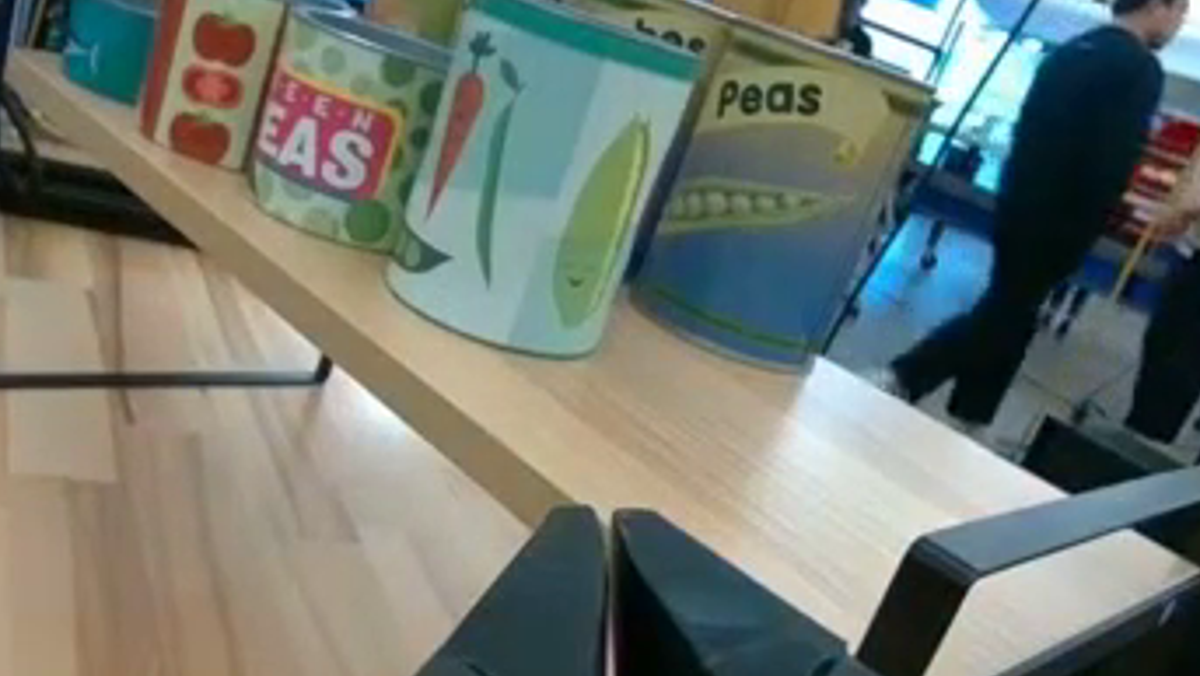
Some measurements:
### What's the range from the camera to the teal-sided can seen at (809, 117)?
338 mm from the camera.

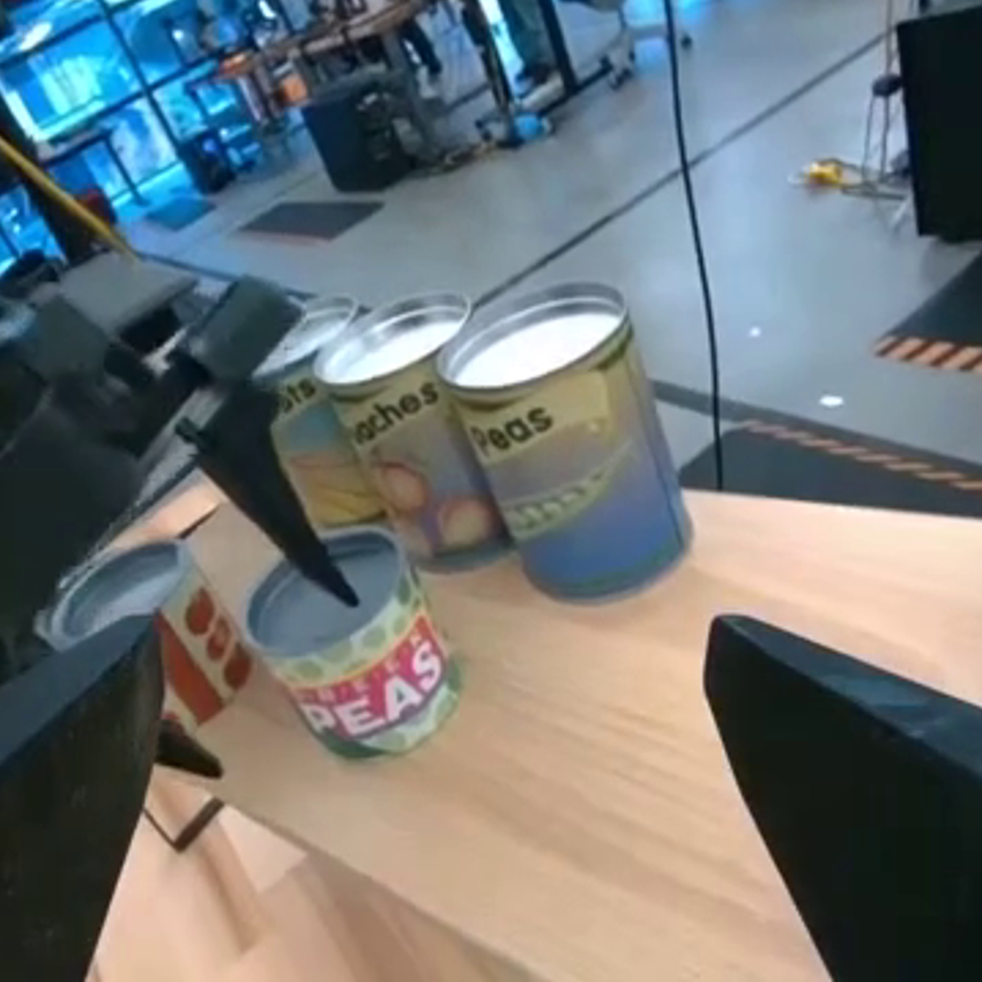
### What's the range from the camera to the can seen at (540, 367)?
287 mm from the camera.

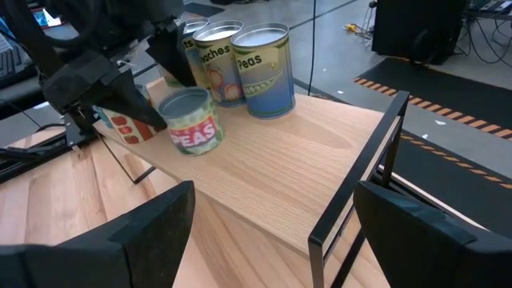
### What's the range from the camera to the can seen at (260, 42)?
281 mm from the camera.

